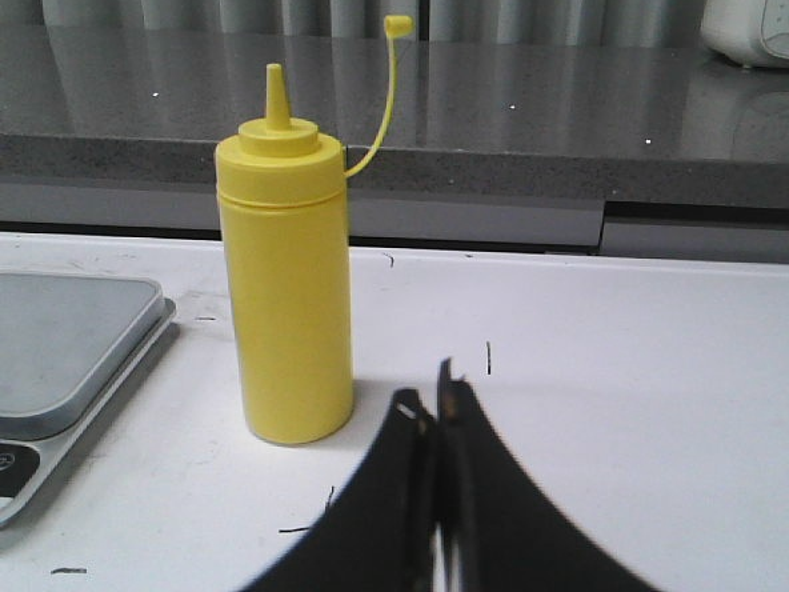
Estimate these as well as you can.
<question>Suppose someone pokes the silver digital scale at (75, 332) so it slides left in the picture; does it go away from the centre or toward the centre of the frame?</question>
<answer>Away from the centre.</answer>
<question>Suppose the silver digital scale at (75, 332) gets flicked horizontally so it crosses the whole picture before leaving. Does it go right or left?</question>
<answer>Right.</answer>
